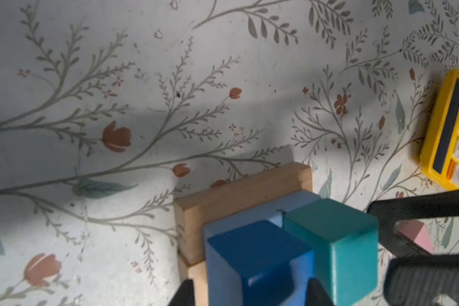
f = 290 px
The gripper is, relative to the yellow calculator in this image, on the left.
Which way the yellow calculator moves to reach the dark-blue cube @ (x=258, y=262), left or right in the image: left.
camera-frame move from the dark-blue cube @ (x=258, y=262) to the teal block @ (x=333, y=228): 3.1 cm to the right, 0.4 cm up and 2.2 cm forward
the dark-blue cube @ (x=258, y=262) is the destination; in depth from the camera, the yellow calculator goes closer
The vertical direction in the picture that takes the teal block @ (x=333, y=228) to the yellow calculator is up.
